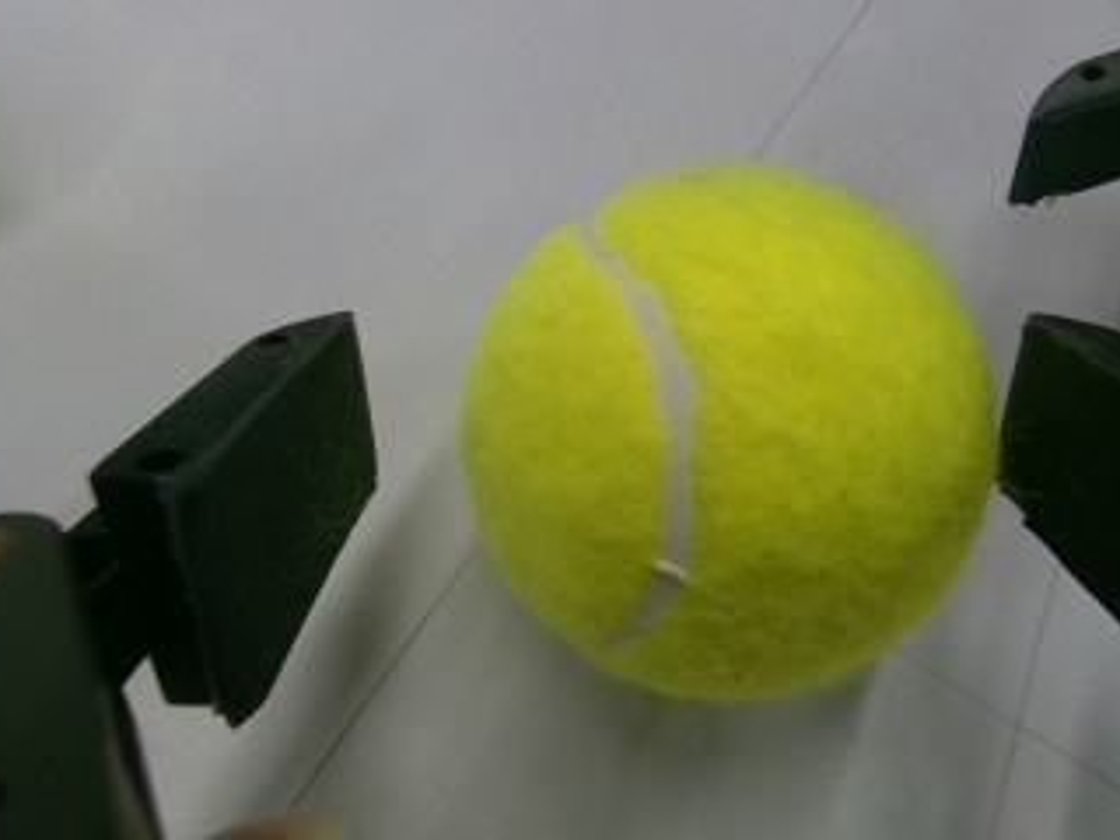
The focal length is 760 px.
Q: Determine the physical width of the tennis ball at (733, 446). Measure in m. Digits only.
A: 0.059
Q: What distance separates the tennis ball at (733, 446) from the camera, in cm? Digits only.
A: 7.0
